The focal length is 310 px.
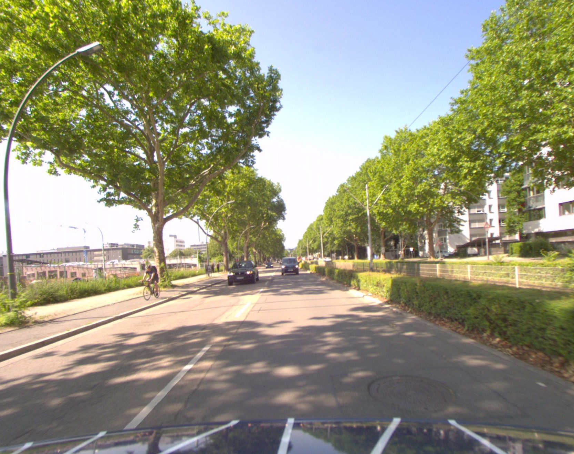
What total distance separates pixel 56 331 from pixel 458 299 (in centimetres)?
1054

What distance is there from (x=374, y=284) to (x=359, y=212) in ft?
181

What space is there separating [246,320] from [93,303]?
10.1 m

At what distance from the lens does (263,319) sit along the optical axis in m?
8.71

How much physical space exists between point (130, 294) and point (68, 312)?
6408mm

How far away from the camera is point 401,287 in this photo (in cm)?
833

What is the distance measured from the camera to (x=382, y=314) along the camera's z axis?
8429mm

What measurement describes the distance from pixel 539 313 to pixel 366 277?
333 inches

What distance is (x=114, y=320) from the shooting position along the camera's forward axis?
10296mm

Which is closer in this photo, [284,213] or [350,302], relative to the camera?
[350,302]

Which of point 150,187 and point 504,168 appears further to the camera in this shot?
point 504,168

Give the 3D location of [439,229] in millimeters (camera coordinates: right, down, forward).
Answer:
(32688, 720, 66917)

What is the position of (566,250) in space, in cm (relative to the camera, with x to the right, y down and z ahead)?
(2714, 229, 3001)

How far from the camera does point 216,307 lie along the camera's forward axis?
11925 mm

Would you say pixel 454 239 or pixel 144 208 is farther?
pixel 454 239

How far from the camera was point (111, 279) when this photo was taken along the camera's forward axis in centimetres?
2203

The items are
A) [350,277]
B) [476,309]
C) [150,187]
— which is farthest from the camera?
[150,187]

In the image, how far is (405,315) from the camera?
7.93 metres

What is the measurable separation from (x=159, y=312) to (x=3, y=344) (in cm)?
492

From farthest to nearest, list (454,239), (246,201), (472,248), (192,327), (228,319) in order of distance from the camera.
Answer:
(454,239)
(472,248)
(246,201)
(228,319)
(192,327)

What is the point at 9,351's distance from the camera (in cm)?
672

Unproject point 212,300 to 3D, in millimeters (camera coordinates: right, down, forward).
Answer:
(-3480, 3471, 14387)

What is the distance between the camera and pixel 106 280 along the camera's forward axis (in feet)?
71.6
